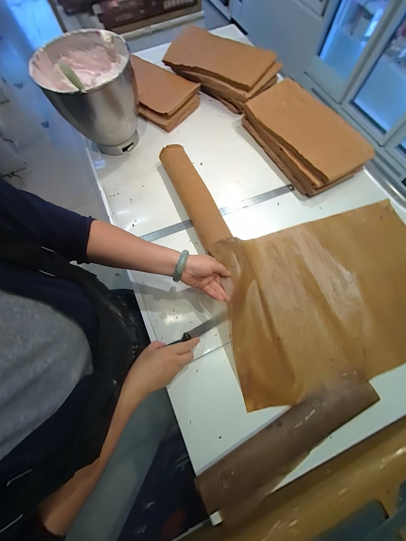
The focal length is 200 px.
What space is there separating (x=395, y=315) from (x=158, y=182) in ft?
2.46

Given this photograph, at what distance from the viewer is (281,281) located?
0.51 m

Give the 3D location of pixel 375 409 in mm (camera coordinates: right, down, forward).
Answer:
(385, 310, 435)

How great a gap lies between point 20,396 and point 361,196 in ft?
2.96

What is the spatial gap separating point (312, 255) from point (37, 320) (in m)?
0.59

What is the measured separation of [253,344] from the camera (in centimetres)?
44.0

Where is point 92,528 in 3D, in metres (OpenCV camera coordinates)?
(-0.559, 1.307, 0.987)

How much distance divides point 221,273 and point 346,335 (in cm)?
33.1

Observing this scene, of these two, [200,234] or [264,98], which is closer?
[200,234]

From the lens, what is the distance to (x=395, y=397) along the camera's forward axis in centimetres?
43.6

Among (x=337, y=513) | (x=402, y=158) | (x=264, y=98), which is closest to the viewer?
(x=337, y=513)

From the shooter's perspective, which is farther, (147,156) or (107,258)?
(147,156)

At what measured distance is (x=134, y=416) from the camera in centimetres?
125.3

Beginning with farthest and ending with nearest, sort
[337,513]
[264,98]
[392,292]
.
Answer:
[264,98], [392,292], [337,513]

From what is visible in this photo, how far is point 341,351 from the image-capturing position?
443 millimetres

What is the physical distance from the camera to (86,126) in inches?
21.34

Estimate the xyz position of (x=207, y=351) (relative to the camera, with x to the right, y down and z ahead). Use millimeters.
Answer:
(10, 193, 466)

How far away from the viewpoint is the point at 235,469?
1.232 ft

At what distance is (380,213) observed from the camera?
573 mm

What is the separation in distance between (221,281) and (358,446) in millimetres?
450

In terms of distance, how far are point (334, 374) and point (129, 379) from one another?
429 millimetres

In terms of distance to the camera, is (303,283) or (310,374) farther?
(303,283)

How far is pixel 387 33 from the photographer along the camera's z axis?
4.765ft
